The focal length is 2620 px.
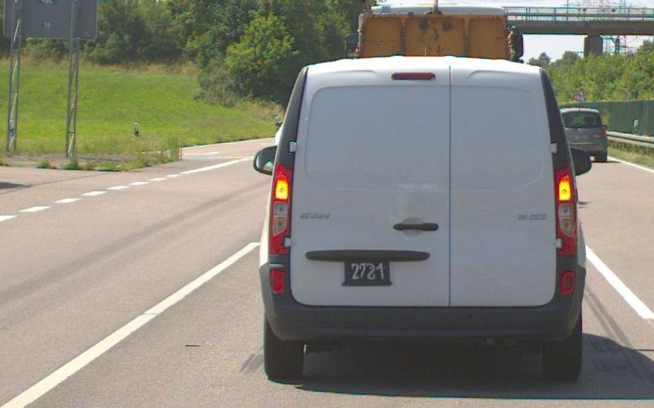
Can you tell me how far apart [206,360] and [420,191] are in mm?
2520

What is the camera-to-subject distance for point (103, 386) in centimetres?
1412

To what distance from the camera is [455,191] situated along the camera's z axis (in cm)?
1367

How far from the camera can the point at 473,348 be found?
45.6 ft

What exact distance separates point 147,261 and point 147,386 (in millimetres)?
11261

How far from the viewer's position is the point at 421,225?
13.7 meters

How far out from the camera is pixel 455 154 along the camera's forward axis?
13679mm

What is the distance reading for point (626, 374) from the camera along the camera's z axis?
1511cm

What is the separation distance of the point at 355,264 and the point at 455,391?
0.92 m

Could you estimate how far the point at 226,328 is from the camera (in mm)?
17949

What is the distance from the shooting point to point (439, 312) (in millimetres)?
13642

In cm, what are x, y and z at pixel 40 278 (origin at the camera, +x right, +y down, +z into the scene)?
(-249, 64, 2297)

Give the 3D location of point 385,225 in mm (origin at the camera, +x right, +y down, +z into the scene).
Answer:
(308, 111, 13707)

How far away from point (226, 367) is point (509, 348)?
210cm

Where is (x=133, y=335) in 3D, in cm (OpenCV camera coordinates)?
(-126, 85, 1721)

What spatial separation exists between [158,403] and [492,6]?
29374mm

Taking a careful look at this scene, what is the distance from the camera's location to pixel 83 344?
1651cm
